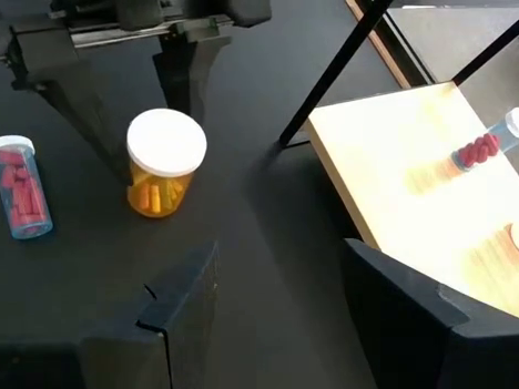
If the black post at pixel 350,42 slid steadily leftward across the picture while the red-pill bottle at pixel 8,149 stayed put, would their side-to-side gap shrink at first?
Answer: Yes.
Which side of the image is free of the black post at pixel 350,42, left or right?
Answer: Left.
After turning the picture upside down, would the red-pill bottle at pixel 8,149 end up nearer the bottom edge than the black post at pixel 350,42?
Answer: No.
Scanning this photo from top to bottom, which do you reach first, the black post at pixel 350,42 or the red-pill bottle at pixel 8,149?
Answer: The black post.
Which way should a virtual pan shift the view, left or right, so that the red-pill bottle at pixel 8,149 drifts toward the edge?
Answer: Right.
